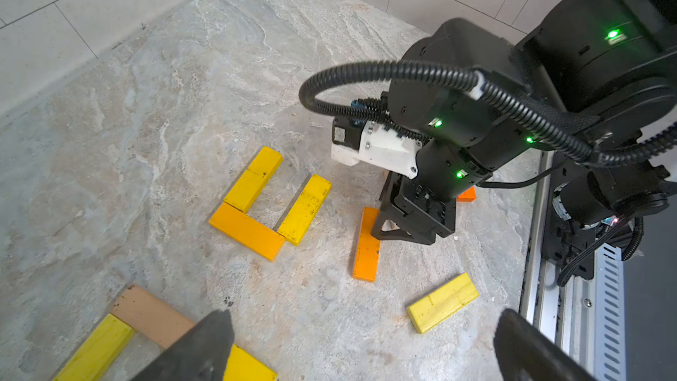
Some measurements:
> The orange block at (230, 220) within 60 cm of the fingers' ends?
yes
> teleop check: sideways distance from claw to the yellow wooden bar at (301, 215)?
left by 7.8 cm
> Depth reading at the yellow wooden bar at (301, 215)?
approx. 35.2 cm
